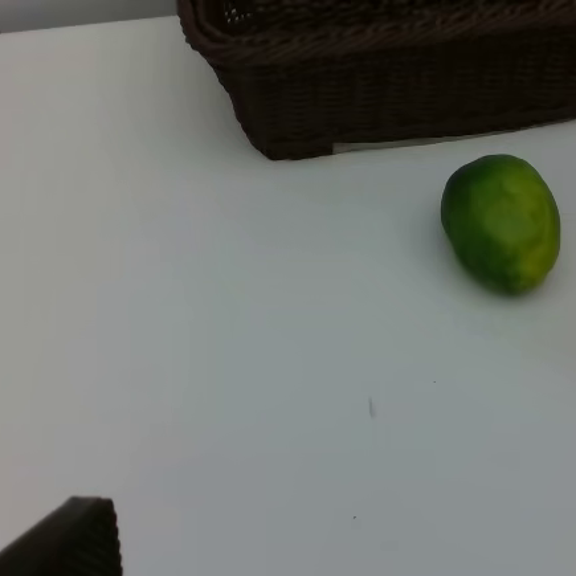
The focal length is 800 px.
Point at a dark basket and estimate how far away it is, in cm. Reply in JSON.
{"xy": [319, 73], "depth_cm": 47.0}
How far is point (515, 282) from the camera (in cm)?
44.8
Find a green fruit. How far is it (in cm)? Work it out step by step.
Location: (499, 208)
Opposite edges: (474, 162), (533, 288)
Span in the image = sqrt((533 - 474)**2 + (288 - 162)**2) = 139 px
True span ~ 8.0 cm
Depth = focal length * true span / span in the image = 800 * 8.0 / 139 = 46.0 cm
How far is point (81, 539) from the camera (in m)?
0.106
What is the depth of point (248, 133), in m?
0.522
